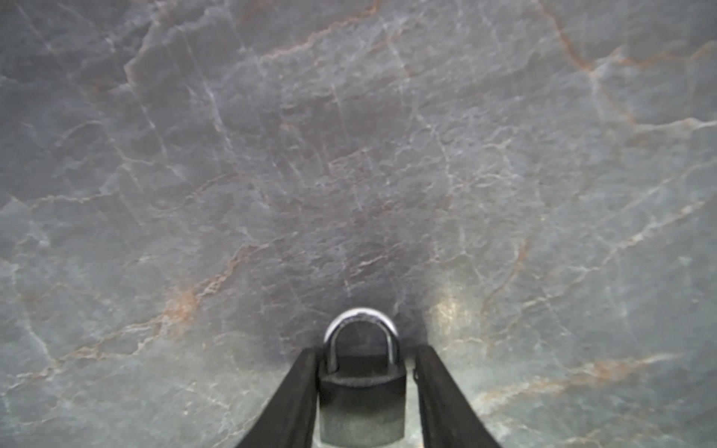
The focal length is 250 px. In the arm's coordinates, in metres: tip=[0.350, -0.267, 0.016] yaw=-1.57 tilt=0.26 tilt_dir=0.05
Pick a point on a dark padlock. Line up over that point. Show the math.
Dark padlock: pixel (362, 391)
Spot straight below the gripper: (361, 366)
Error right in the image ≈ 0.001 m
Error up in the image ≈ 0.002 m
Image right, in the arm's axes = (cos(yaw), sin(yaw)) = (cos(-1.57), sin(-1.57)) = (0.001, -1.000)
Image up, in the arm's axes = (-sin(yaw), cos(yaw)) = (1.000, 0.001)
Move = error right · image right + error up · image up = 0.001 · (0.001, -1.000) + 0.002 · (1.000, 0.001) = (0.002, -0.001) m
New position = tip + move = (0.350, -0.267) + (0.002, -0.001) = (0.352, -0.268) m
Length of the move = √(0.002² + (-0.001)²) = 0.002 m
Lined up already (within 0.02 m)? 0.002 < 0.02, so yes
